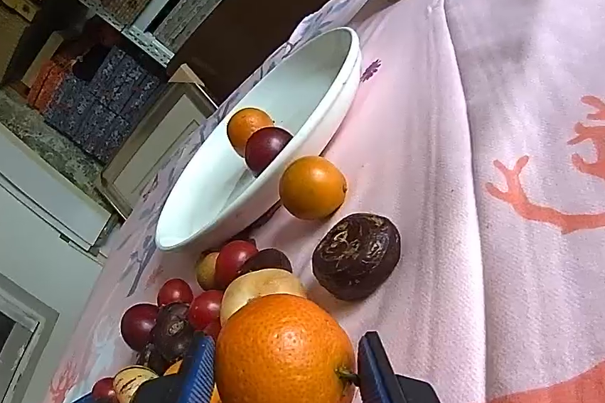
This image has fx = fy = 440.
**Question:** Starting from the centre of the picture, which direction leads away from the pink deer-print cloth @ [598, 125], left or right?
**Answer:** left

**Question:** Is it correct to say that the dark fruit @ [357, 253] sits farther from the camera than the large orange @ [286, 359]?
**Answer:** yes

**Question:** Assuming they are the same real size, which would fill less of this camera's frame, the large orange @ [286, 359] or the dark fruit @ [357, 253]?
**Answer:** the dark fruit

